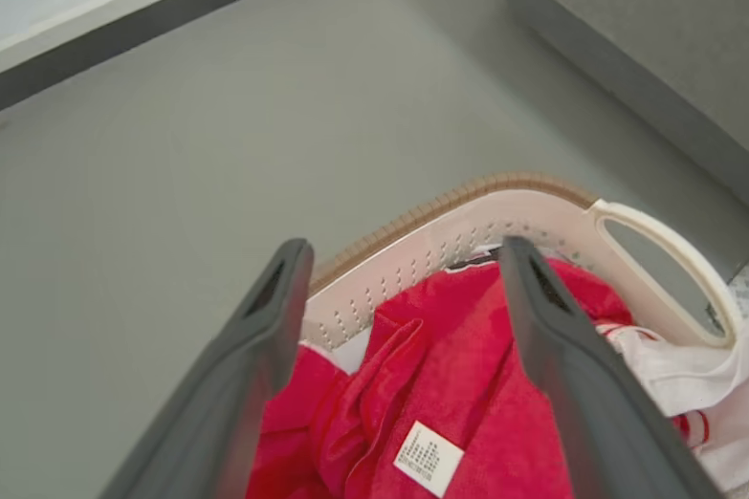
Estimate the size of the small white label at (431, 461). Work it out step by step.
Real size ≈ 3.2 cm
Endpoints: (402, 443), (453, 475)
Size in the image = √((453 - 402)² + (475 - 443)²) = 60 px
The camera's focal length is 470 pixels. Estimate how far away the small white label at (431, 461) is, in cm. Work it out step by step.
Distance = focal length × real size / size in the image = 470 × 3.2 / 60 = 25.1 cm
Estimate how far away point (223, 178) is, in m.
0.484
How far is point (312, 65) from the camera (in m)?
0.557
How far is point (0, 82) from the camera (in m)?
0.490
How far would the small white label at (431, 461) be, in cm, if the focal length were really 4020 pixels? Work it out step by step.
Distance = focal length × real size / size in the image = 4020 × 3.2 / 60 = 214.4 cm
